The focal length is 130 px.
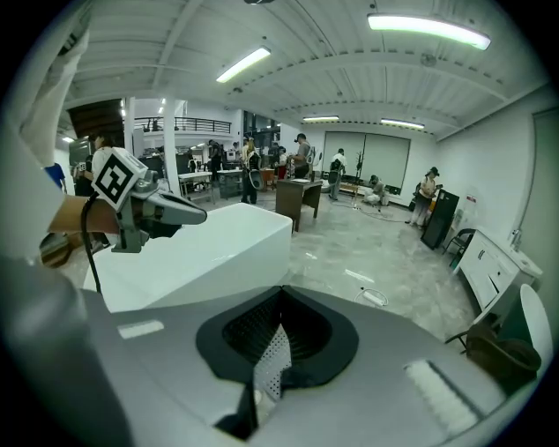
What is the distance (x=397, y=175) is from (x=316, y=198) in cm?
402.8

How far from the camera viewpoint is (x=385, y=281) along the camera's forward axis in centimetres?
112.5

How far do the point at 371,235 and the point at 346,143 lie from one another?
4199mm

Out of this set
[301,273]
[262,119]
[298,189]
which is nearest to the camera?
[301,273]

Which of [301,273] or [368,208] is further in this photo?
[368,208]

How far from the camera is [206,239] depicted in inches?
37.14

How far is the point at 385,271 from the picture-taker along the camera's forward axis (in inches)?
49.24

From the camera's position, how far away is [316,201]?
2.471 m

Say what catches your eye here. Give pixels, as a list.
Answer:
- mat [272, 362]

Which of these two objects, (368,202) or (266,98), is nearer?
(266,98)

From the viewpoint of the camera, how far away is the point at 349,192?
5.116 m

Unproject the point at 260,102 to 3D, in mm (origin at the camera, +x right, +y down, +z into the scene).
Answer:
(-598, -3610, 3105)

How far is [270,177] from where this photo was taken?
4.478 meters

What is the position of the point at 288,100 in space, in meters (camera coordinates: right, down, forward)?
(0.236, -3.501, 2.911)

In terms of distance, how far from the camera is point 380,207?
3.663 m

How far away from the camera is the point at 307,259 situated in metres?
1.503

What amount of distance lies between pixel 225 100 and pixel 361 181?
540.6 cm

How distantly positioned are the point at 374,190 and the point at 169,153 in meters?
5.590
